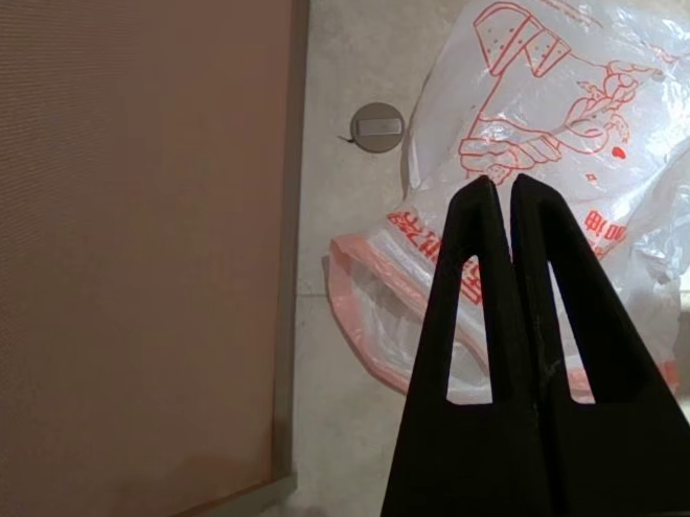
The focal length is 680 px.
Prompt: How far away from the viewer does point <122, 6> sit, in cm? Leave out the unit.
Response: 38.0

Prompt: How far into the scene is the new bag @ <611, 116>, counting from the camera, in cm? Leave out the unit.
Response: 66.4

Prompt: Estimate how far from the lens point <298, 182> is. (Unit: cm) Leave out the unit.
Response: 70.9

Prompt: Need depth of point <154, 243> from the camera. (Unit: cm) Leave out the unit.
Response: 41.4

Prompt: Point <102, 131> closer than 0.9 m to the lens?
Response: Yes.

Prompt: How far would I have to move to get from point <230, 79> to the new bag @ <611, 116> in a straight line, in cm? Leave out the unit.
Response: 38.1

